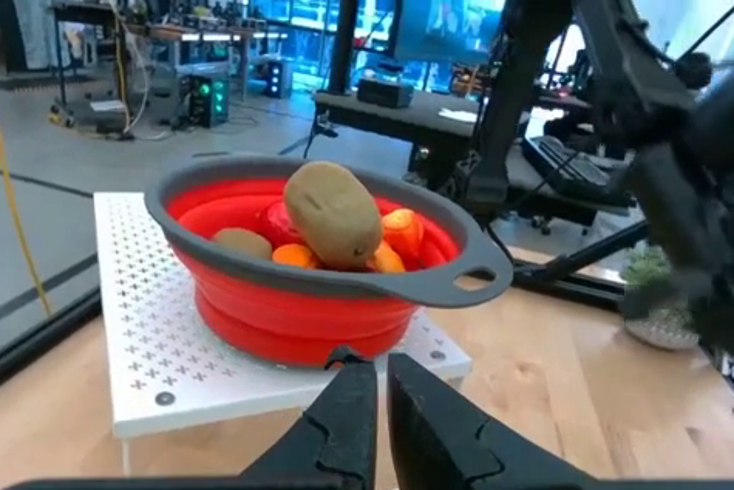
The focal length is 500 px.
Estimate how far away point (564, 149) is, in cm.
130.9
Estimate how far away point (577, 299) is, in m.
0.746
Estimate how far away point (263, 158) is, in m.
0.378
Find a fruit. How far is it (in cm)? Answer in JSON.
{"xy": [333, 209], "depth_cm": 28.1}
